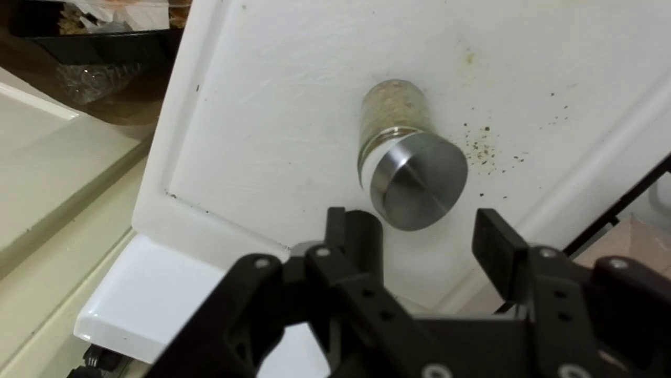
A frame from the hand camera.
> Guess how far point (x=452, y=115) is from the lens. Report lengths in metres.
Estimated at 0.248 m.
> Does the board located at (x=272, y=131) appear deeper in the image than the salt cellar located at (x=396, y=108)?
Yes
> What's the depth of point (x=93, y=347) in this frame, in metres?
Depth: 0.304 m.
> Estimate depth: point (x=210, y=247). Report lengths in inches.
Its depth is about 12.9 in.
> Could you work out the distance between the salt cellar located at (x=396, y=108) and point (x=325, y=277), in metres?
0.116 m
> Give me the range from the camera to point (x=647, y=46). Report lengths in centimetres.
The camera is 22.1 cm from point (x=647, y=46).
